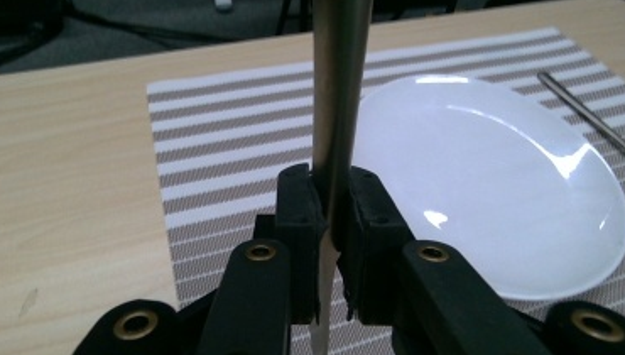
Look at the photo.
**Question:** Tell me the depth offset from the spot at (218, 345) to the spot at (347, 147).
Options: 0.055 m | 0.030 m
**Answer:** 0.030 m

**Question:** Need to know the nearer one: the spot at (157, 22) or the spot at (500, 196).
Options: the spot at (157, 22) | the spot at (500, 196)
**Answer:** the spot at (500, 196)

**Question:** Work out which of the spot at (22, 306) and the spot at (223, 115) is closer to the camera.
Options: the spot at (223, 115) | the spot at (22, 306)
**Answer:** the spot at (22, 306)

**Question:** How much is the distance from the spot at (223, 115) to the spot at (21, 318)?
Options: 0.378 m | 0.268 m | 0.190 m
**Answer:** 0.190 m

